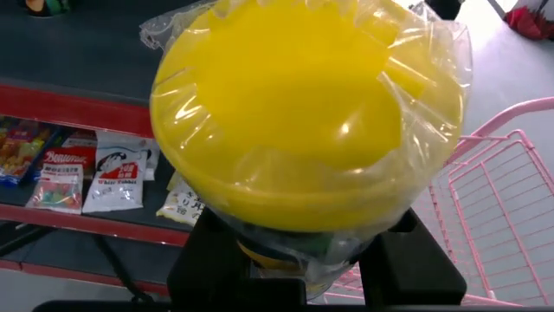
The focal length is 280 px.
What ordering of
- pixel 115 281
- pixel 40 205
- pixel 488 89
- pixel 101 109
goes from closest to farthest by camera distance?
pixel 101 109
pixel 40 205
pixel 115 281
pixel 488 89

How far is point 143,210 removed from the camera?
696mm

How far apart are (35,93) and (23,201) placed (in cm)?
49.7

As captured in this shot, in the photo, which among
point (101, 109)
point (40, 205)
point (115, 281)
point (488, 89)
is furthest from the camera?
point (488, 89)

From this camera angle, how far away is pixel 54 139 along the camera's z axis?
760mm

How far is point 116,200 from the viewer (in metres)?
0.688

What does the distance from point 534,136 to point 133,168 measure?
7.997 feet

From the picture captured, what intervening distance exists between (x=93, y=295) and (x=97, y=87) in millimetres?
978

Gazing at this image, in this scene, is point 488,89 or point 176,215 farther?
point 488,89

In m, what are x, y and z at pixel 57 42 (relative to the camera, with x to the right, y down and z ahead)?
(-0.306, -0.162, 0.398)

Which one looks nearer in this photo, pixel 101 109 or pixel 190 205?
pixel 101 109

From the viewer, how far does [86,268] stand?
3.231 ft

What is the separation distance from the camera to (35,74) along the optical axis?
35.3cm

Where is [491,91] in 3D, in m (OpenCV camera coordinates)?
(1.700, -0.513, 2.182)

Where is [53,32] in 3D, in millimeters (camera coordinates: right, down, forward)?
(-324, -183, 413)

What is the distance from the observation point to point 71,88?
344 mm

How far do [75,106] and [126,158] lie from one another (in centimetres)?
40.4

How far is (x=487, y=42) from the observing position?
248.6cm

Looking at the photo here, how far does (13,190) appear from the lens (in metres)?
0.690

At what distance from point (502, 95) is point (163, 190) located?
2.583 meters

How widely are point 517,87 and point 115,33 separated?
9.455 ft

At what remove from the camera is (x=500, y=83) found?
2.245m

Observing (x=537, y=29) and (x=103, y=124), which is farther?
(x=537, y=29)
